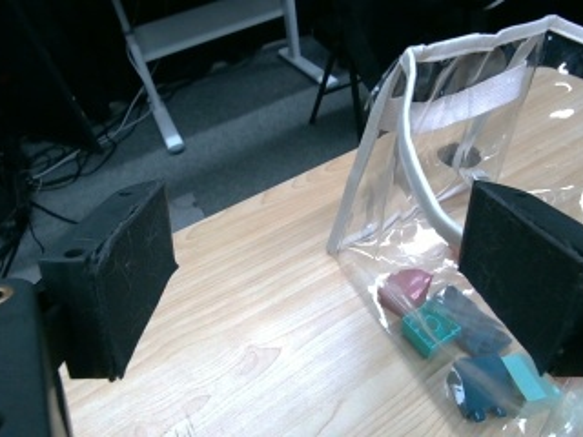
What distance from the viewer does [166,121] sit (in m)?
1.774

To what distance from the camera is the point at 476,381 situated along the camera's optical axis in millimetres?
269

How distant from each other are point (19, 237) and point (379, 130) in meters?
1.525

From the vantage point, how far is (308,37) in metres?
2.228

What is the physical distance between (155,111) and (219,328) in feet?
5.559

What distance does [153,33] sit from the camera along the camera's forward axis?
1.699m

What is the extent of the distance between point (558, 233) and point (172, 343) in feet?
1.086

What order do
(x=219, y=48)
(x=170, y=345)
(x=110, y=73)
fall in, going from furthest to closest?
(x=219, y=48) > (x=110, y=73) > (x=170, y=345)

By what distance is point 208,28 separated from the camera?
178.0 centimetres

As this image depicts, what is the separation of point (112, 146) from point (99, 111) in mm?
261

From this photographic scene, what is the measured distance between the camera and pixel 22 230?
4.650 ft

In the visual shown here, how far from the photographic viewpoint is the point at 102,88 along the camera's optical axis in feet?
6.043

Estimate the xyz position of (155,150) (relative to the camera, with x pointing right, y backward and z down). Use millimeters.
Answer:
(-583, -1699, -294)

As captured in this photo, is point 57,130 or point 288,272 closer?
point 288,272

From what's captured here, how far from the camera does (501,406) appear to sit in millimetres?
268

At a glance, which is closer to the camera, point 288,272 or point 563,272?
point 563,272

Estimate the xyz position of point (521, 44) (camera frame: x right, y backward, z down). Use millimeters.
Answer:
(182, -310, -138)

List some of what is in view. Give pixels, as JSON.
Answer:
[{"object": "clear bag", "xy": [492, 153]}]
